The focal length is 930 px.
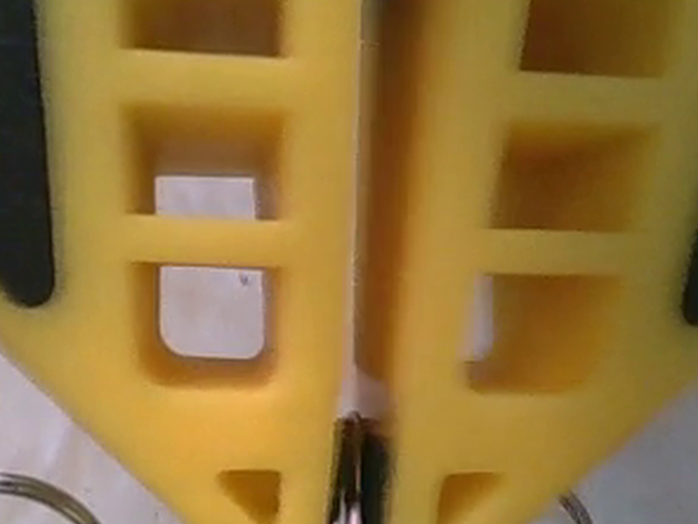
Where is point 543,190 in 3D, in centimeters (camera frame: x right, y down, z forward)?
(1.5, -0.6, 7.4)

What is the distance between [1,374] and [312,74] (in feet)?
0.888

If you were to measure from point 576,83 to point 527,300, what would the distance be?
0.068ft

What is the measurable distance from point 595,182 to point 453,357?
0.017 metres

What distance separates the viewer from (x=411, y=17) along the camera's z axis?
66 millimetres

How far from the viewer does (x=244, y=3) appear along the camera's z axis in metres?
0.067

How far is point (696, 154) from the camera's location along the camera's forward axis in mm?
65

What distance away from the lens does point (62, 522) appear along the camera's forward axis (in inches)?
11.11

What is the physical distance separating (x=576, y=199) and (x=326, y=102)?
2.2 centimetres

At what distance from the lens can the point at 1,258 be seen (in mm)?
62

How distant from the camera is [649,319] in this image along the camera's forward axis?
2.71 inches

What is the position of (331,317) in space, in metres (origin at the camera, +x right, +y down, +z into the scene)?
(-0.001, 0.004, 0.066)

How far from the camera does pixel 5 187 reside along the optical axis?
0.060 meters

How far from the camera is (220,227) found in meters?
0.063

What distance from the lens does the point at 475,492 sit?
2.91 inches

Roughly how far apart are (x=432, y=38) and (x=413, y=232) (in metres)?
0.013

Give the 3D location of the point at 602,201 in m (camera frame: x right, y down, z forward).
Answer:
(0.019, -0.004, 0.069)
